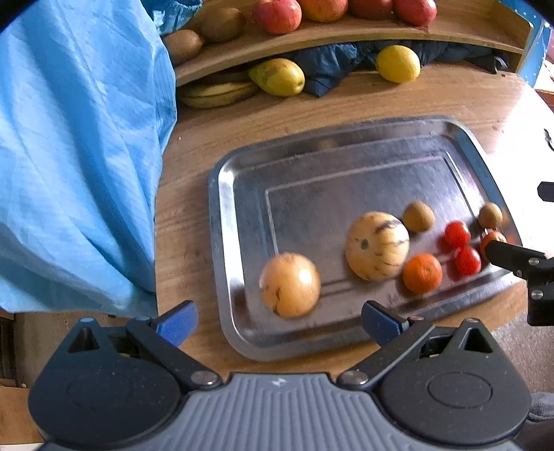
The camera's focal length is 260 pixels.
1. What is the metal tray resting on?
The metal tray is resting on the wooden table.
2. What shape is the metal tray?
Rectangular with rounded corners
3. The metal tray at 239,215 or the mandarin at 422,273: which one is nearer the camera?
It looks like the mandarin is nearer.
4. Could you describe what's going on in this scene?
A black gripper with blue-tipped fingers is held above a wooden table with a dark metal tray on it. The tray holds an assortment of round produce in pale yellow, brown, orange and red. More fruit sits on a wooden shelf and on the table along the back, and a blue cloth hangs on the left.
